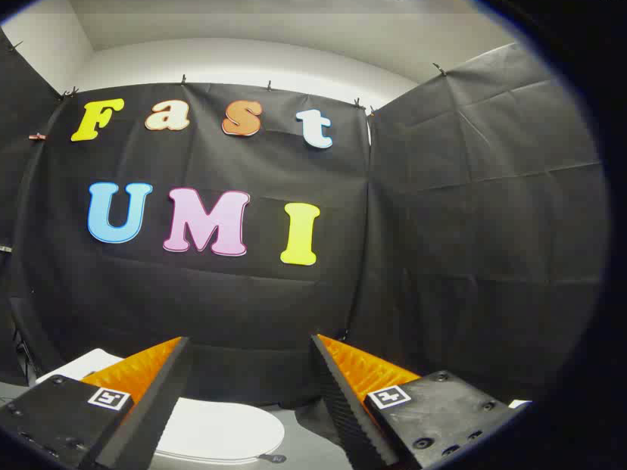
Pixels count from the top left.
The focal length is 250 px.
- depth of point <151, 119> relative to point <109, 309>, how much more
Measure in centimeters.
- From the viewpoint, point <151, 119> is farther than point <109, 309> by approximately 17.5 centimetres.
